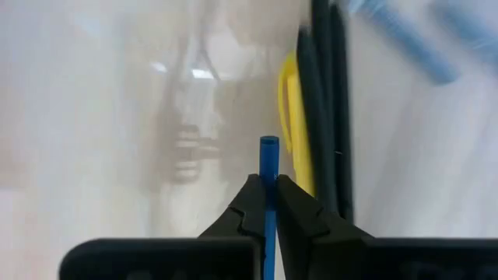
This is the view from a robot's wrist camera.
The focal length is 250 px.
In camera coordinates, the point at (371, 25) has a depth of 5.2 inches.
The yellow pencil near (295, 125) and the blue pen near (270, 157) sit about 1.5 inches from each other.
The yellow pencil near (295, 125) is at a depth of 5.0 inches.
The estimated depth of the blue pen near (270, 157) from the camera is 3.8 inches.
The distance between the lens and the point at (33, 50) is 5.2 inches.
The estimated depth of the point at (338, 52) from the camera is 5.1 inches.
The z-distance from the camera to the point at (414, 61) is 5.3 inches.
